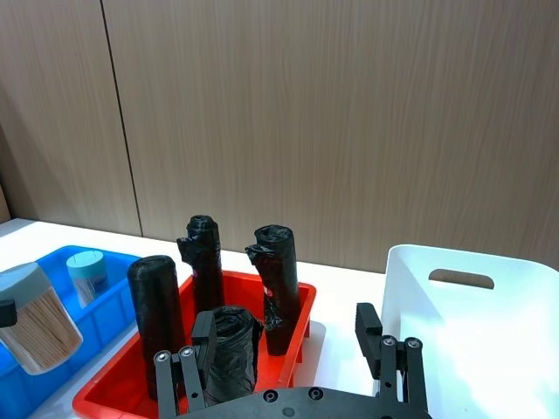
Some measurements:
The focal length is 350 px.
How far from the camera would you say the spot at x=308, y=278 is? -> Around 605 mm.
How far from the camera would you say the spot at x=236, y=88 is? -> Around 579 mm.
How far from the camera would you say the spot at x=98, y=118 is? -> Around 683 mm.
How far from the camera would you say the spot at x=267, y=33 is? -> Around 532 mm.
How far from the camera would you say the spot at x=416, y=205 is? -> Around 553 mm.
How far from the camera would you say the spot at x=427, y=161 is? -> Around 524 mm.
